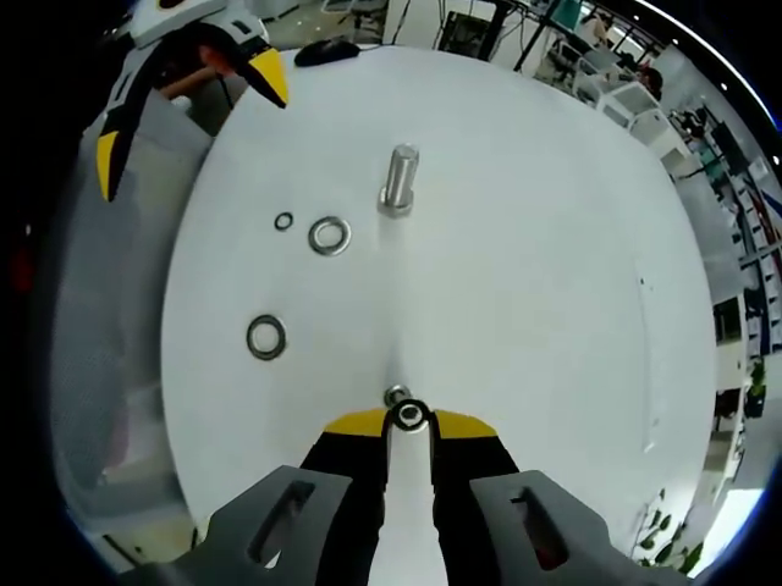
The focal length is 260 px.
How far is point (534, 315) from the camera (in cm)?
21.5
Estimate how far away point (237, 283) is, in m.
0.186
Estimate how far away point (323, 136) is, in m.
0.233
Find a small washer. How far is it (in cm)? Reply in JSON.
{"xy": [326, 222], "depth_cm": 20.8}
